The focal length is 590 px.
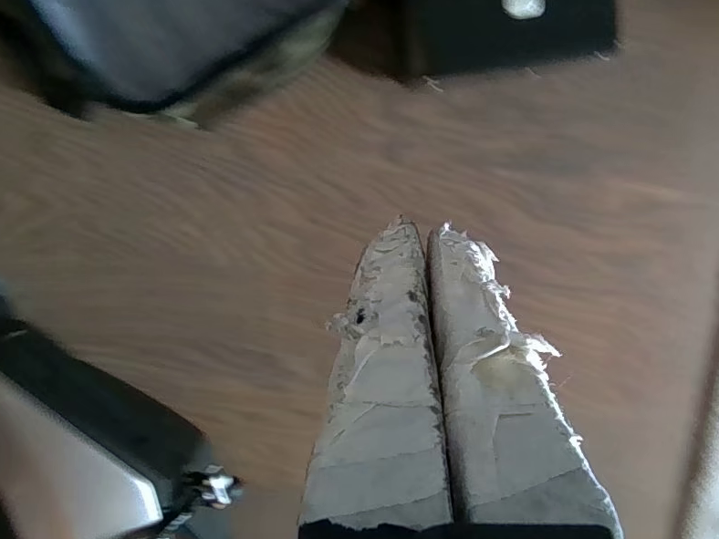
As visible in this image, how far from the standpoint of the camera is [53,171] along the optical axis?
0.60 metres

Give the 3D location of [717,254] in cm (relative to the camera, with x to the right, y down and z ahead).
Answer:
(41.7, -1.7, 67.3)

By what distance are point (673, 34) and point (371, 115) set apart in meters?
0.33

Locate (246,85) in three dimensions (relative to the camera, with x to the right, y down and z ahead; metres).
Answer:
(-0.097, -0.158, 0.509)

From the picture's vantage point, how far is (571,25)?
0.47 metres

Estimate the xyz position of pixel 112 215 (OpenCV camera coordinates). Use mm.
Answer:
(-254, -55, 609)

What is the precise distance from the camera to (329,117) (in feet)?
1.99

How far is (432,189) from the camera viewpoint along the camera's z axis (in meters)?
0.63

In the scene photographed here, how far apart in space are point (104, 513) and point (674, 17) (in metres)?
0.70

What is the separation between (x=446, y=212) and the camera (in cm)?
63.6

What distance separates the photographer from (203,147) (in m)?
0.60

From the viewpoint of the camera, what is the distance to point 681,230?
2.172 feet

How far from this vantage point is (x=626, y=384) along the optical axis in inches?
27.51

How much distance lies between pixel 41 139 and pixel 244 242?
22.1 cm

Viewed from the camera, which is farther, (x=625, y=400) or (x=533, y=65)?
(x=625, y=400)

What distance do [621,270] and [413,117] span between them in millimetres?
297

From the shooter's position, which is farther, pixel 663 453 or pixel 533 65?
pixel 663 453

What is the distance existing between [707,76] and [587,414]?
40.5cm

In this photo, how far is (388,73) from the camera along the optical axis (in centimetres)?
60.0

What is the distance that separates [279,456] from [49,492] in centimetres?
31.4
